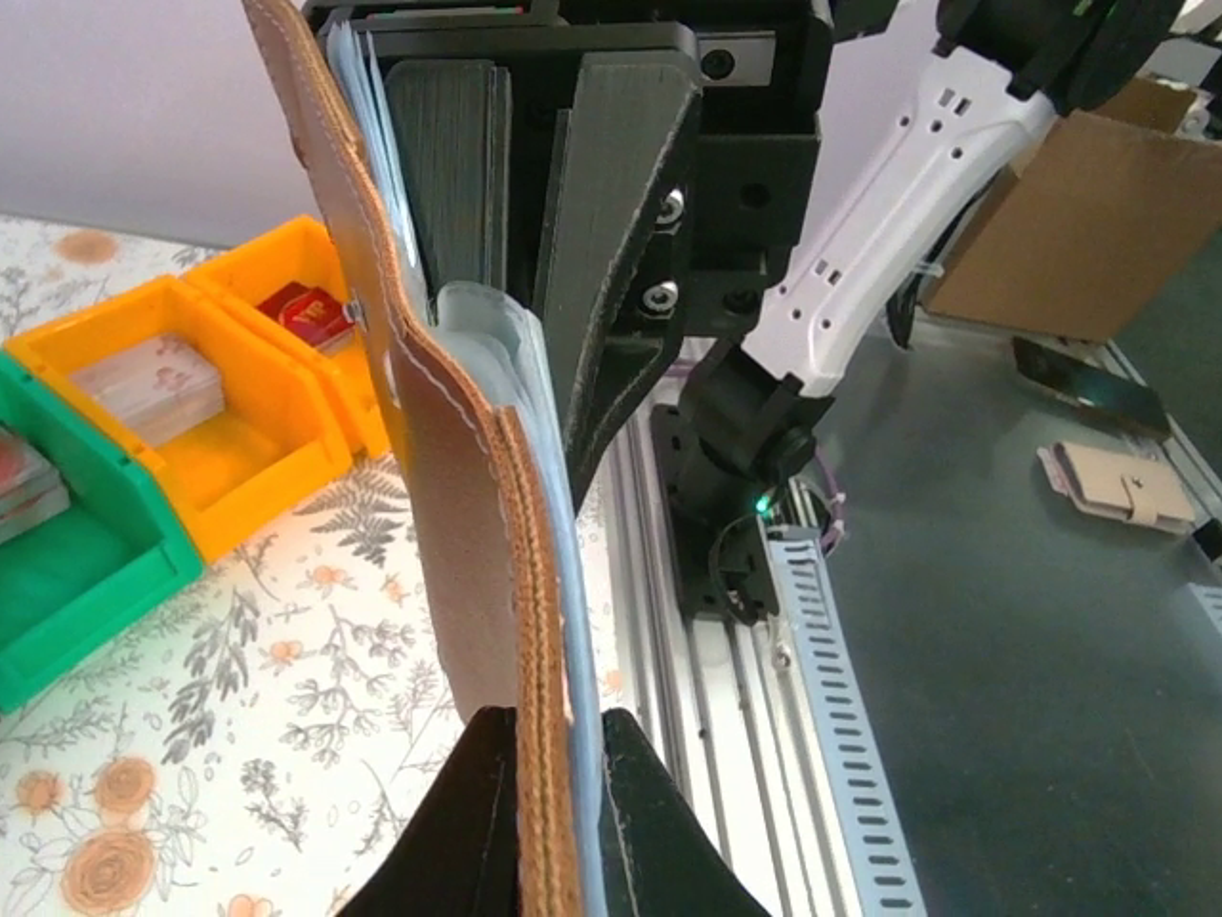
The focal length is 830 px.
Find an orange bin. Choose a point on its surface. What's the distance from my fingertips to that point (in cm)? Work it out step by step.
Where the fingertips would meet: at (557, 755), depth ~ 9.5 cm
Orange bin: at (266, 476), depth ~ 51.0 cm
Ahead = object depth - fingertip depth = 51.0 - 9.5 = 41.5 cm
Right of the fingertips ~ -17.2 cm
Down from the fingertips ~ -2.2 cm
Distance = sqrt(ahead**2 + right**2 + down**2) = sqrt(41.5**2 + (-17.2)**2 + (-2.2)**2) = 45.0 cm
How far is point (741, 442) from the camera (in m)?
0.524
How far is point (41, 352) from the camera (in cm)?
50.4
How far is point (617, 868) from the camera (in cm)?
6.2
